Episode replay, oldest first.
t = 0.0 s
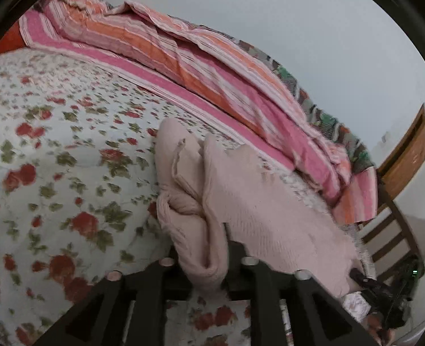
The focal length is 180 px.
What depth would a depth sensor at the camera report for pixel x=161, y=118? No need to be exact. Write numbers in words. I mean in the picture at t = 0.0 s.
Twenty-nine centimetres.
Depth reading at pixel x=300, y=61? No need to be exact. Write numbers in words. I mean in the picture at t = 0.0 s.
Fifty-eight centimetres.
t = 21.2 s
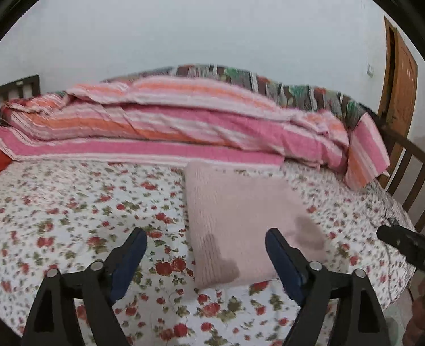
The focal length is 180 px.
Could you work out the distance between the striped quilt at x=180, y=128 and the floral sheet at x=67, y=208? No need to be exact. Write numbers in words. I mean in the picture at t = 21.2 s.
Thirty-seven centimetres.
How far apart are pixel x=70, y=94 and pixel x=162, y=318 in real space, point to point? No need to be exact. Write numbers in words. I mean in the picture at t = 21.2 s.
Sixty-seven centimetres.
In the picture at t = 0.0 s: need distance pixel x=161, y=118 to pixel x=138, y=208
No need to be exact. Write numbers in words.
Twenty centimetres.
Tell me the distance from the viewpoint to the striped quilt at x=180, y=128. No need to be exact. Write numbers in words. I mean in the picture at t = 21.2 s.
Forty-nine centimetres.
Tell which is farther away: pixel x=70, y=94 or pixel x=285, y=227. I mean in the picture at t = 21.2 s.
Pixel x=70, y=94.
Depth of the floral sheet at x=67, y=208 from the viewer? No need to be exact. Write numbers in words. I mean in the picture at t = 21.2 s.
Twenty-five centimetres.
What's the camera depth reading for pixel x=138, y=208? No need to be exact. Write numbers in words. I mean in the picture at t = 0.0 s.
Fourteen centimetres.
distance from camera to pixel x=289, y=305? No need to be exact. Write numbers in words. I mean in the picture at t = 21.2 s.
Seventeen centimetres.
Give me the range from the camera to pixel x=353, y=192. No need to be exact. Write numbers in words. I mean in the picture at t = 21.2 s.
Fifty centimetres.
